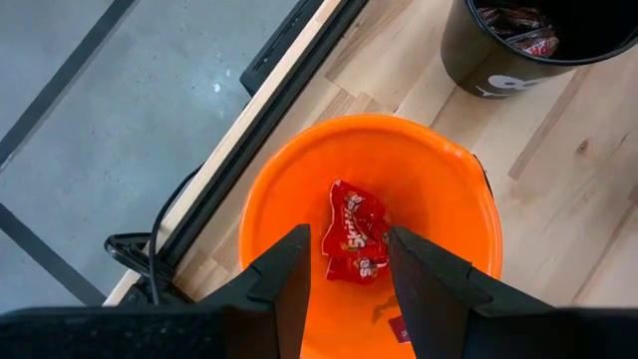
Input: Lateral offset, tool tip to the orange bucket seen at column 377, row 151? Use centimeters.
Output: Right by 3 cm.
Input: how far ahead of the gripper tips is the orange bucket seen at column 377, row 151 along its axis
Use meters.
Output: 0.14 m.
